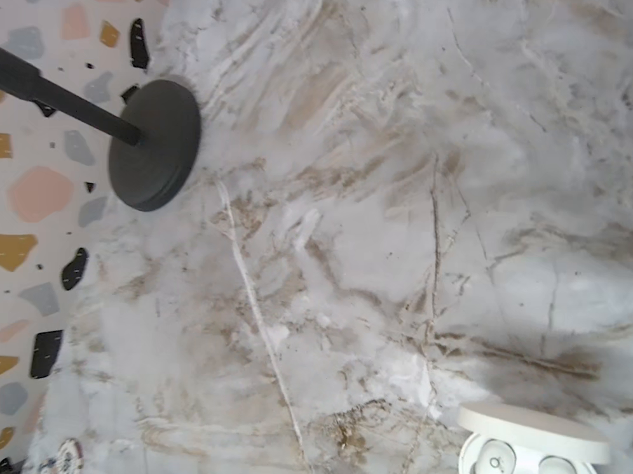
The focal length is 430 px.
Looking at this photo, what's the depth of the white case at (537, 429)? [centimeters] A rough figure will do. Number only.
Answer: 16
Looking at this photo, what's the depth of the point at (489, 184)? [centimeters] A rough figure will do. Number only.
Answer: 24
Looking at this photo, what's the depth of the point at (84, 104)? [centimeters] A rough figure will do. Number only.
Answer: 35
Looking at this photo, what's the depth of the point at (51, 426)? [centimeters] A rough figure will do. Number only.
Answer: 42
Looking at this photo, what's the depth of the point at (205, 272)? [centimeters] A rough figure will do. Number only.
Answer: 35
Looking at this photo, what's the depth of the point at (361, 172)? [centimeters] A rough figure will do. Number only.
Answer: 29
